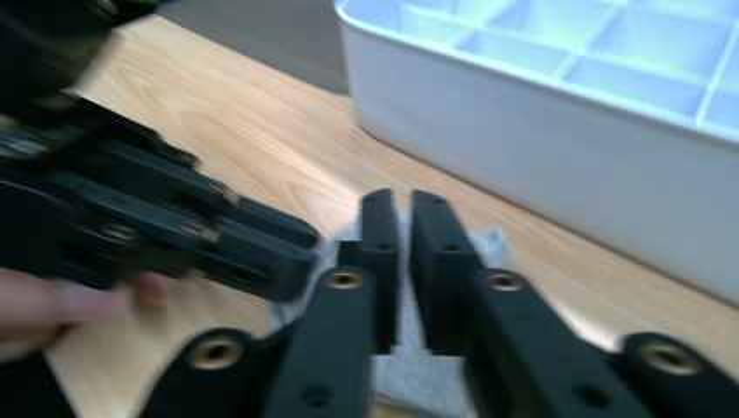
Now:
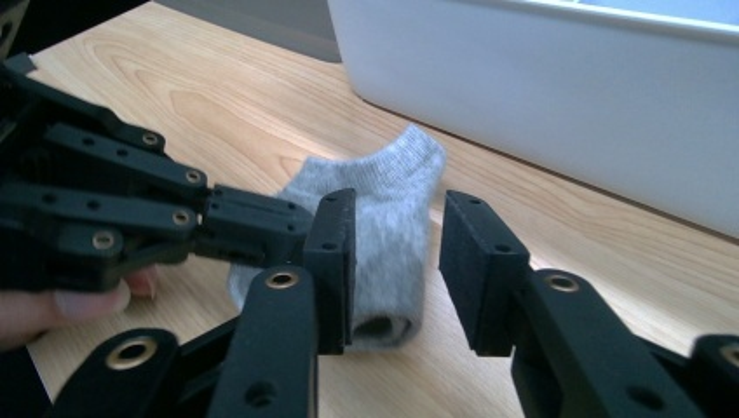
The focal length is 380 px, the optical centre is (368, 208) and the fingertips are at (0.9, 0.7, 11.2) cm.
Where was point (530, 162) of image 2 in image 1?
[519, 204]
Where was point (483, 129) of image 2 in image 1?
[481, 173]
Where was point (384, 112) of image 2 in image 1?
[387, 147]
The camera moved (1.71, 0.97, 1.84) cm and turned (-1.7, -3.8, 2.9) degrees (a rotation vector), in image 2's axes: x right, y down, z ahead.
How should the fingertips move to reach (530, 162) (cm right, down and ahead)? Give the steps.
Same point in image 1: (519, 204)
Lens distortion: small
Corrected for the turn = (519, 204) rotated by (1.7, 3.8, -2.9) degrees = (548, 184)
Parallax in y = 184 - 162 = 22 px
Pixels from centre = 184 - 208 = -24 px
Depth = (focal length * move down - pixels from centre * move ahead) / parallax = (380 * 0.97 - (-24) * 1.84) / 22 = (368.6 - (-44.16)) / 22 = 412.76 / 22 = 18.8 cm
Right of the camera = (x - centre x) * depth / focal length = (530 - 368) * 18.8 / 380 = 8.0 cm
Down from the camera = (y - centre y) * depth / focal length = (162 - 208) * 18.8 / 380 = -2.3 cm
From the fingertips = (right, down, depth) - fingertips = (8.0, -2.3, 18.8) - (0.9, 0.7, 11.2) = (7.1, -3.0, 7.6) cm
Is that point where the fingertips would close? no
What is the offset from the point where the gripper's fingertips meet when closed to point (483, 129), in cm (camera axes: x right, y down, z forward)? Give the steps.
Same point in image 1: (481, 173)
Lens distortion: small
Corrected for the turn = (481, 173) rotated by (1.7, 3.8, -2.9) degrees = (507, 154)
Parallax in y = 154 - 129 = 25 px
Pixels from centre = 154 - 208 = -54 px
Depth = (focal length * move down - pixels from centre * move ahead) / parallax = (380 * 0.97 - (-54) * 1.84) / 25 = (368.6 - (-99.36)) / 25 = 467.96 / 25 = 18.7 cm
Right of the camera = (x - centre x) * depth / focal length = (483 - 368) * 18.7 / 380 = 5.7 cm
Down from the camera = (y - centre y) * depth / focal length = (129 - 208) * 18.7 / 380 = -3.9 cm
From the fingertips = (right, down, depth) - fingertips = (5.7, -3.9, 18.7) - (0.9, 0.7, 11.2) = (4.8, -4.6, 7.5) cm
Is that point where the fingertips would close? no
